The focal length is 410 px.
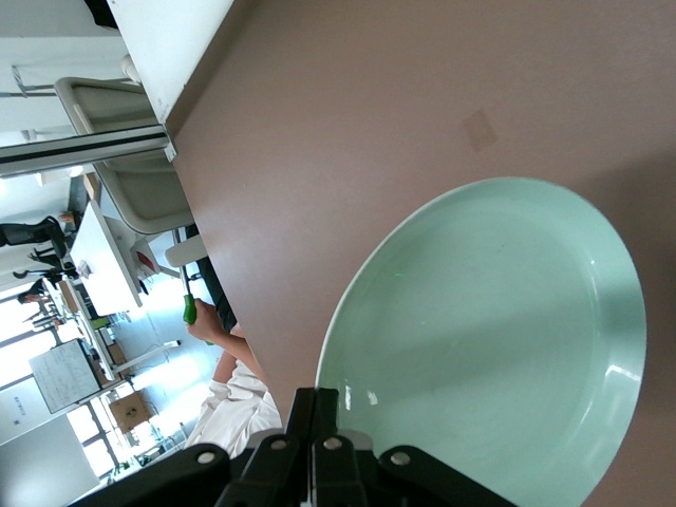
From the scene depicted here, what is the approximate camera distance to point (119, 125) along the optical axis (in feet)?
2.978

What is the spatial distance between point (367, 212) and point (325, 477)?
39.2 cm

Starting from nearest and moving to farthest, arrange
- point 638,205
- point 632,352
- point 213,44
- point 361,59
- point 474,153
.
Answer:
point 632,352 → point 638,205 → point 474,153 → point 361,59 → point 213,44

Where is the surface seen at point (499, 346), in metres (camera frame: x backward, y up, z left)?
(-0.203, -0.044, -0.078)

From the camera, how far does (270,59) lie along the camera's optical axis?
50.1cm

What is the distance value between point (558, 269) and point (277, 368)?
702mm

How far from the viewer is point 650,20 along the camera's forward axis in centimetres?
23.8

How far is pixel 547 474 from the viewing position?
210 millimetres

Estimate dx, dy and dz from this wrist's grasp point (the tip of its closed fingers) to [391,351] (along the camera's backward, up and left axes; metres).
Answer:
(-0.022, 0.020, -0.033)

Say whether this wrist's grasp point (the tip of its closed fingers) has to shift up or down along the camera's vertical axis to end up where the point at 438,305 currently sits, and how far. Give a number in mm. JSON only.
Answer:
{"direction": "up", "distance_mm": 40}

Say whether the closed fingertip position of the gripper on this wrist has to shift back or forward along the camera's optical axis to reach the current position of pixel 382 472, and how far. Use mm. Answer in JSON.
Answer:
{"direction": "back", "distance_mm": 58}

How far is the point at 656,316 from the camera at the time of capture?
28.7 cm

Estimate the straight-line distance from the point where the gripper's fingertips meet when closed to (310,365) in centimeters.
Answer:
56.2

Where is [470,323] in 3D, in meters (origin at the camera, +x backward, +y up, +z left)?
(-0.195, -0.031, -0.062)

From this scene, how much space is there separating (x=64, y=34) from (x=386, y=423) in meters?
2.250

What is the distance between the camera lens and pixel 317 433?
126 mm

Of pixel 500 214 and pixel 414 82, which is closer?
pixel 500 214

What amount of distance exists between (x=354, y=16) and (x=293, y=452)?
0.397 meters

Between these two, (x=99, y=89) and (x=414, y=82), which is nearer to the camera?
(x=414, y=82)

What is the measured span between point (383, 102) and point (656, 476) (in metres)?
0.397

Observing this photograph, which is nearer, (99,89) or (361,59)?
(361,59)

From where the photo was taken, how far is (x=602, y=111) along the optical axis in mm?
269

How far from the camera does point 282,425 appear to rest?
0.918m

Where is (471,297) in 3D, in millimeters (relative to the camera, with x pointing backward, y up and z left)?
(-192, -18, -61)

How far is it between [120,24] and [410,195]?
2.482 feet

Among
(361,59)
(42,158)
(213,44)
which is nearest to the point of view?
(361,59)

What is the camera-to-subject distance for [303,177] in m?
0.536
